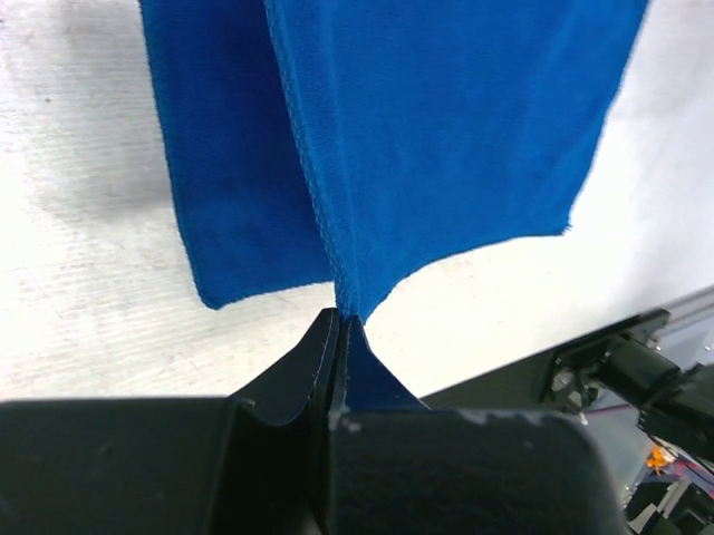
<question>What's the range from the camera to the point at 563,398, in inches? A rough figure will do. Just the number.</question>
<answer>19</answer>
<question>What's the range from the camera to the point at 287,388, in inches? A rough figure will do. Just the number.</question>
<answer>3</answer>
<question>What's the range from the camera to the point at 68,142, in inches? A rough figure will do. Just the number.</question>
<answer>7</answer>
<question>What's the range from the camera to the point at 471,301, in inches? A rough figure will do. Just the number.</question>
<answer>13</answer>
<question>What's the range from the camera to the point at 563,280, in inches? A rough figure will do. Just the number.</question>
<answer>15</answer>
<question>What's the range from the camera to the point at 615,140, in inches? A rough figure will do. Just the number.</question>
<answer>13</answer>
